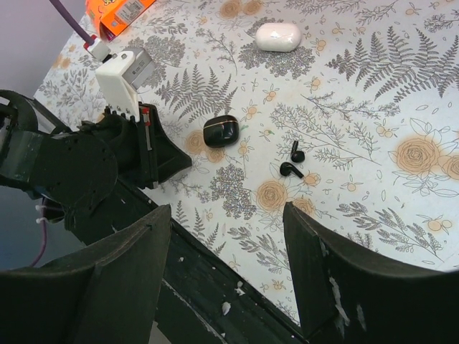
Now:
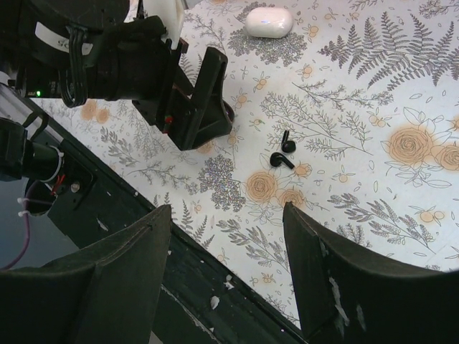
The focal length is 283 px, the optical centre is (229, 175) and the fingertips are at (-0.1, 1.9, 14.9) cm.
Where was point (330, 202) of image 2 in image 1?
[339, 210]
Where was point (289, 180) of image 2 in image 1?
[298, 189]
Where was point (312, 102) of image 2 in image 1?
[320, 114]
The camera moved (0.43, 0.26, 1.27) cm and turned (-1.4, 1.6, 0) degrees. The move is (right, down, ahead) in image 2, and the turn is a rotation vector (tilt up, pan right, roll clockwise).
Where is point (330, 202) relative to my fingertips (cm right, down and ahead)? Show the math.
Match in image 1: (339, 210)
Lens distortion: small
With the camera's turn undone = (339, 210) rotated by (1.4, -1.6, 0) degrees = (330, 203)
Parallax in y = 203 − 202 = 1 px, too small to triangulate
Depth by eye ≈ 32.3 cm
Right of the camera = (x − centre x) × depth / focal length = (330 − 229) × 32.3 / 283 = 11.5 cm
Down from the camera = (y − centre y) × depth / focal length = (202 − 175) × 32.3 / 283 = 3.1 cm
From the fingertips = (right, down, depth) − fingertips = (11.5, 3.1, 32.3) − (-0.1, 1.9, 14.9) = (11.6, 1.2, 17.4) cm
Is that point where the fingertips would close? no
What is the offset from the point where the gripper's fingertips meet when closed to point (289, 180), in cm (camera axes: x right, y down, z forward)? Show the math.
Match in image 1: (298, 189)
Lens distortion: small
With the camera's turn undone = (298, 189) rotated by (1.4, -1.6, 0) degrees = (290, 182)
Parallax in y = 182 − 180 = 2 px, too small to triangulate
Depth by eye ≈ 34.6 cm
Right of the camera = (x − centre x) × depth / focal length = (289 − 229) × 34.6 / 283 = 7.3 cm
Down from the camera = (y − centre y) × depth / focal length = (180 − 175) × 34.6 / 283 = 0.6 cm
From the fingertips = (right, down, depth) − fingertips = (7.3, 0.6, 34.6) − (-0.1, 1.9, 14.9) = (7.4, -1.3, 19.7) cm
Is that point where the fingertips would close? no
